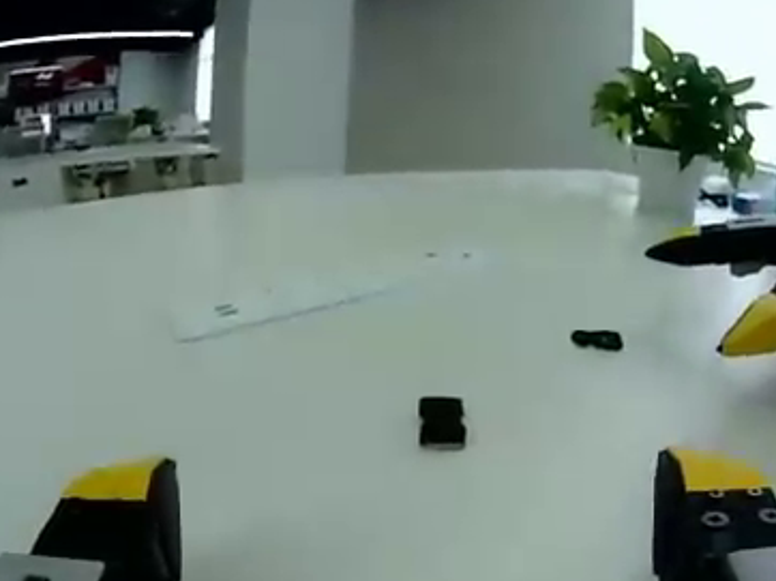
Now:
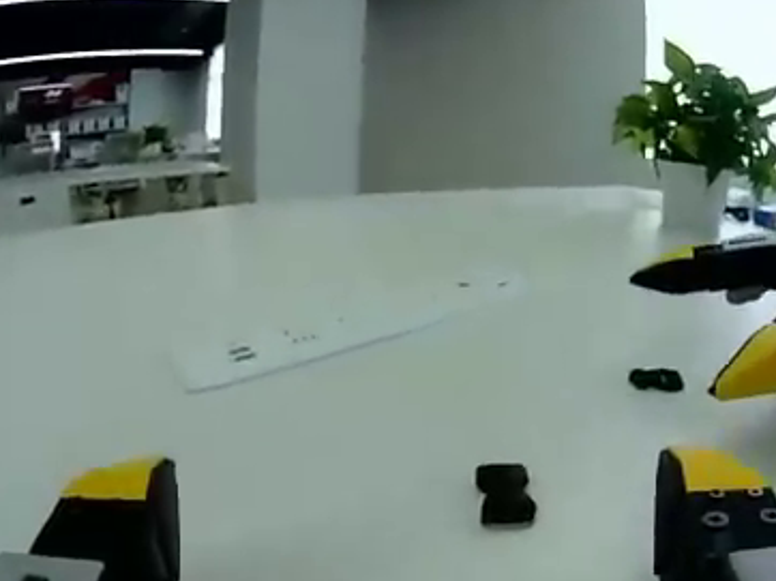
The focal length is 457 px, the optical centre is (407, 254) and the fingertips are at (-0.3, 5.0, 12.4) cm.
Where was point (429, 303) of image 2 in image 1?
[407, 271]
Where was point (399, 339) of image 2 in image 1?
[375, 298]
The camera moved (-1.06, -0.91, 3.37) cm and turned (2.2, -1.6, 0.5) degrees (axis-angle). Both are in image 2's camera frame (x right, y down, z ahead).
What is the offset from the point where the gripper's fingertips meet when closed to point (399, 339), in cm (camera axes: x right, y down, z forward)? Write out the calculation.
Match in image 1: (375, 298)
Lens distortion: too large to triangulate
Depth ~ 29.2 cm
Right of the camera = (x - centre x) * depth / focal length = (399 - 407) * 29.2 / 457 = -0.5 cm
Down from the camera = (y - centre y) * depth / focal length = (339 - 254) * 29.2 / 457 = 5.4 cm
Offset = (right, down, depth) - fingertips = (-0.5, 5.4, 29.2) - (-0.3, 5.0, 12.4) = (-0.2, 0.4, 16.8) cm
Is that point where the fingertips would close? no
